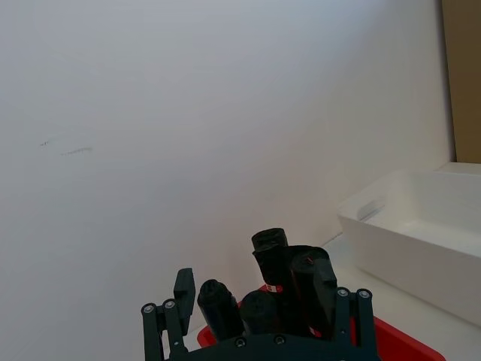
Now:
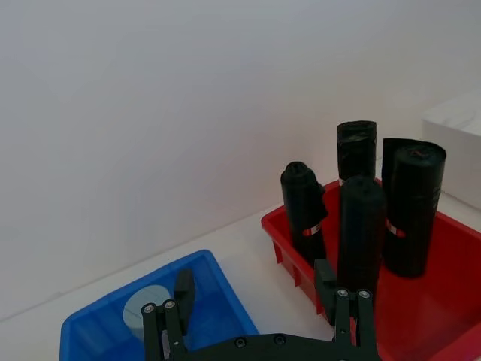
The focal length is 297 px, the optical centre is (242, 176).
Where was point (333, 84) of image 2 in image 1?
[256, 193]
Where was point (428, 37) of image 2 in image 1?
[331, 142]
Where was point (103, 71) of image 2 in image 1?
[40, 219]
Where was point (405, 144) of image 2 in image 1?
[301, 250]
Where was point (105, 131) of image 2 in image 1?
[42, 272]
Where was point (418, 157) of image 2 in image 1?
[308, 263]
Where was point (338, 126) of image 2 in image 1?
[253, 237]
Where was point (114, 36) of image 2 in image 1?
[50, 189]
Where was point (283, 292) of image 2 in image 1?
out of view
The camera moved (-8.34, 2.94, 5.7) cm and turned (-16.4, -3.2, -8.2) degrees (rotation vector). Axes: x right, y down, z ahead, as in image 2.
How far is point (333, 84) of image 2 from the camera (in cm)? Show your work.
Match in image 1: (256, 193)
Lens distortion: small
Without the rotation = (256, 193) rotated by (16.4, 3.2, 8.2) degrees = (277, 110)
Shift in x = 277 - 333 = -56 px
Pixels from centre = 277 - 242 = 35 px
Depth = (focal length * move right - pixels from centre * move ahead) / shift = (297 * (-8.34) - 35 * 5.7) / (-56) = (-2476.98 - 199.5) / (-56) = -2676.48 / (-56) = 47.8 cm
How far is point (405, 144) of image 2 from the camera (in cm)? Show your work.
Match in image 1: (301, 250)
Lens distortion: small
Without the rotation = (301, 250) rotated by (16.4, 3.2, 8.2) degrees = (311, 173)
Shift in x = 311 - 405 = -94 px
Pixels from centre = 311 - 242 = 69 px
Depth = (focal length * move right - pixels from centre * move ahead) / shift = (297 * (-8.34) - 69 * 5.7) / (-94) = (-2476.98 - 393.3) / (-94) = -2870.28 / (-94) = 30.5 cm
